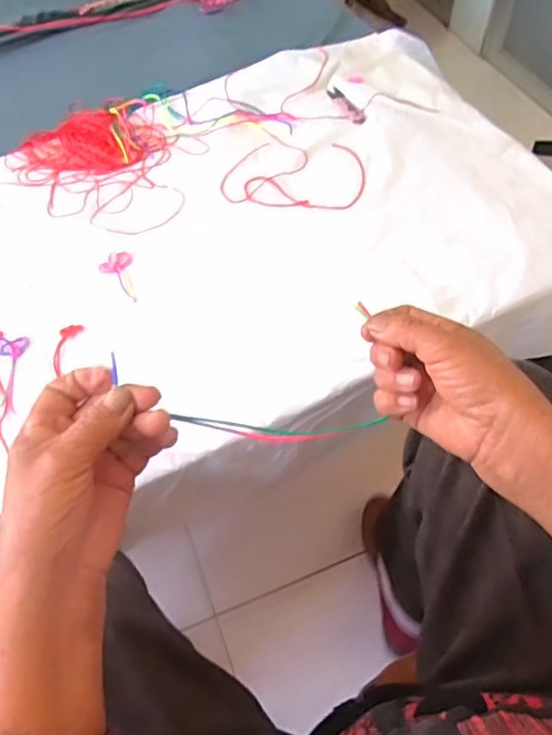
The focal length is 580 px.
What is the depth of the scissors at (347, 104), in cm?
85.3
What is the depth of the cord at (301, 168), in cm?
77.3
